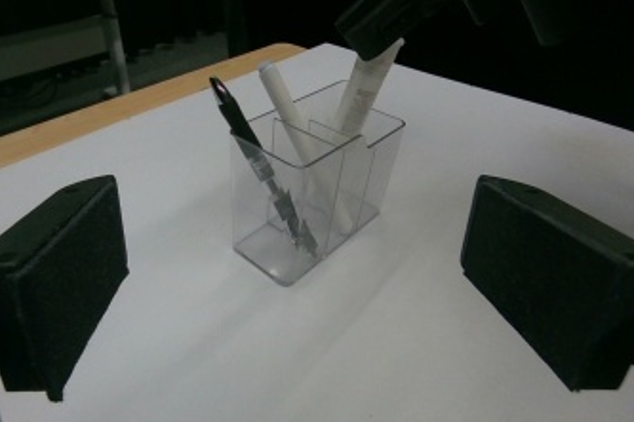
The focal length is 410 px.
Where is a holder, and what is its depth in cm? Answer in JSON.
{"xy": [330, 175], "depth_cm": 25.5}
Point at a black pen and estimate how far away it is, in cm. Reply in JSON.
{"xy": [301, 238], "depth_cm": 26.9}
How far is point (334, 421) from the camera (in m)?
0.224
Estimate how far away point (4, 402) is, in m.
0.226
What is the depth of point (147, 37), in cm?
240.6
